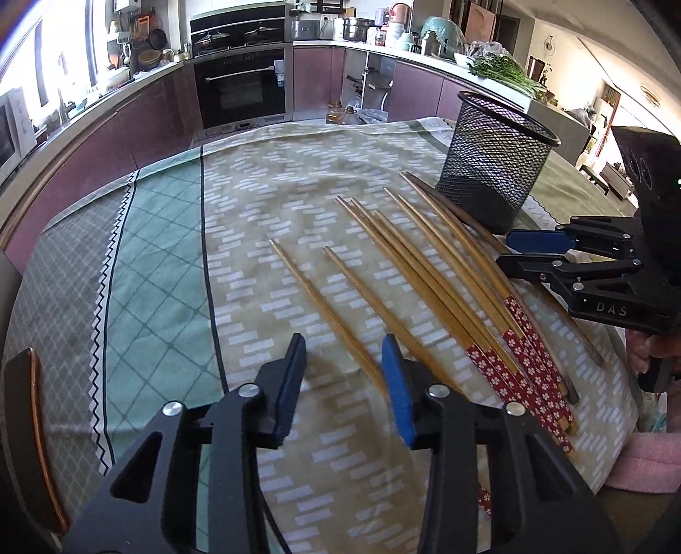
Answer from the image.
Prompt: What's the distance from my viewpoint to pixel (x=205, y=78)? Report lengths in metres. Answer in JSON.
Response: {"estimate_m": 1.449}

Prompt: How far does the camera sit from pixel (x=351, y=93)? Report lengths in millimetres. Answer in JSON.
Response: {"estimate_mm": 1650}

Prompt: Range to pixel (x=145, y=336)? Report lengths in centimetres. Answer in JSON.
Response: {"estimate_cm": 12.0}

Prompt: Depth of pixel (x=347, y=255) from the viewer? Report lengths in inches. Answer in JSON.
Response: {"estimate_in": 6.6}

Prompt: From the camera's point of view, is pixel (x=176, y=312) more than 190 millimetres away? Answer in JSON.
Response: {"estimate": false}

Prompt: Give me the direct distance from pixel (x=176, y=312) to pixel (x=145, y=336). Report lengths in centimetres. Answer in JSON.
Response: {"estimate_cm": 2.7}

